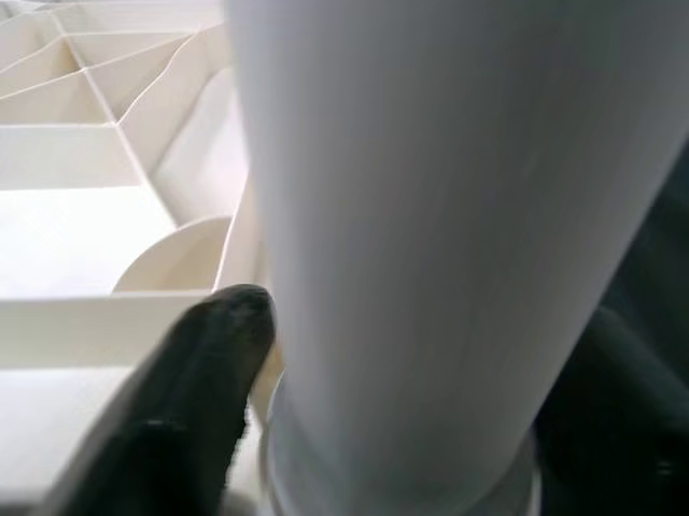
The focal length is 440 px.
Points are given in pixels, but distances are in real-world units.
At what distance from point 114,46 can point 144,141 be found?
0.371ft

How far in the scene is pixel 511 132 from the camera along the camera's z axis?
41 mm

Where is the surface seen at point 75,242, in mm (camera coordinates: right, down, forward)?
(-130, -6, 210)

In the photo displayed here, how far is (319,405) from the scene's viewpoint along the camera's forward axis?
61mm

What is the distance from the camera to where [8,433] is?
14.7 centimetres

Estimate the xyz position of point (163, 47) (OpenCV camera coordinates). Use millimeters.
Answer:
(-121, -138, 288)

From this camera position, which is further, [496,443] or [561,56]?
[496,443]

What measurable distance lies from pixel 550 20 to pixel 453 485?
59 millimetres

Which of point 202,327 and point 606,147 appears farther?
point 202,327

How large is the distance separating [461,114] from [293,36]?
0.018m

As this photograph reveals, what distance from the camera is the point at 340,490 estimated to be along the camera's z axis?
6.5 centimetres

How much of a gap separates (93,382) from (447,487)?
143 millimetres

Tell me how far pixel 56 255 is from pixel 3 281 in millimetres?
23

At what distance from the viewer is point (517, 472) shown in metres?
0.067

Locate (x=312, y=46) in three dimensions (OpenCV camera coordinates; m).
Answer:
(-0.003, -0.020, 0.042)

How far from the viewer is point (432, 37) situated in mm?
38

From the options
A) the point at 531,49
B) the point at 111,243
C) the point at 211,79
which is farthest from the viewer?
the point at 211,79

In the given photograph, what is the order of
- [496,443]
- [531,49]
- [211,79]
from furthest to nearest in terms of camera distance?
1. [211,79]
2. [496,443]
3. [531,49]

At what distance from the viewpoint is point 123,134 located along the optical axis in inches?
8.55

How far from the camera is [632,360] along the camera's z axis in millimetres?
62

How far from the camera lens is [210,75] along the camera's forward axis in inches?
13.10

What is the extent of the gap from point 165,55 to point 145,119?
76 mm

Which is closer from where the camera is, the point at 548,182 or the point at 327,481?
the point at 548,182
